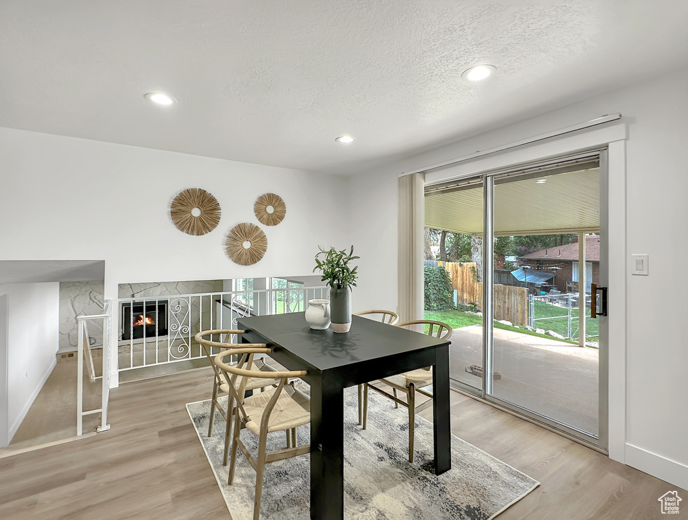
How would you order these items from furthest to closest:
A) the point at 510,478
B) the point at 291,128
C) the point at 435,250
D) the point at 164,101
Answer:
the point at 435,250 > the point at 291,128 > the point at 164,101 > the point at 510,478

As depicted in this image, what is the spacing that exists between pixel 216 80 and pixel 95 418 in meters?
2.76

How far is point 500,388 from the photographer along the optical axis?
3010 mm

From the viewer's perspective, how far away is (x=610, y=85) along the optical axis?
216 centimetres

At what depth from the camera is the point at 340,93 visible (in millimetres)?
2297

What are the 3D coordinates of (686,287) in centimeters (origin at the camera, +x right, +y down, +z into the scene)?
(192, 15, 195)

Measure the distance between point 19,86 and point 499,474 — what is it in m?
3.74

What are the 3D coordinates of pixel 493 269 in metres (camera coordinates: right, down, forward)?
(1.31, 0.09, 3.07)

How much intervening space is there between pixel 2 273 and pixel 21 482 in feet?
6.50

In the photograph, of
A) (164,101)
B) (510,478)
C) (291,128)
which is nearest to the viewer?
(510,478)

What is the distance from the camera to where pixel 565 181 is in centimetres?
256

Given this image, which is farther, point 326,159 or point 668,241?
point 326,159

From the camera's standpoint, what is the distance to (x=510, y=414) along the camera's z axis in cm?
285

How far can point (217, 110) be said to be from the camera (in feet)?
8.41

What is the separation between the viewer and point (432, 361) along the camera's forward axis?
2.01m

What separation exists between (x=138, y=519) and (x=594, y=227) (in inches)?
126

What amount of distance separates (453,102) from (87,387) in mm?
4553

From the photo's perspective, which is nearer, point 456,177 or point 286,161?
point 456,177

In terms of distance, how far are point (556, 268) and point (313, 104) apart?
216cm

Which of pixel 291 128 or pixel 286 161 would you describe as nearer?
pixel 291 128

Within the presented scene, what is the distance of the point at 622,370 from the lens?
220 centimetres

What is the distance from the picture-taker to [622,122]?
2.18 m

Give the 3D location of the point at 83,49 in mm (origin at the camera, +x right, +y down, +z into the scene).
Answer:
(-1327, -1075, 1778)
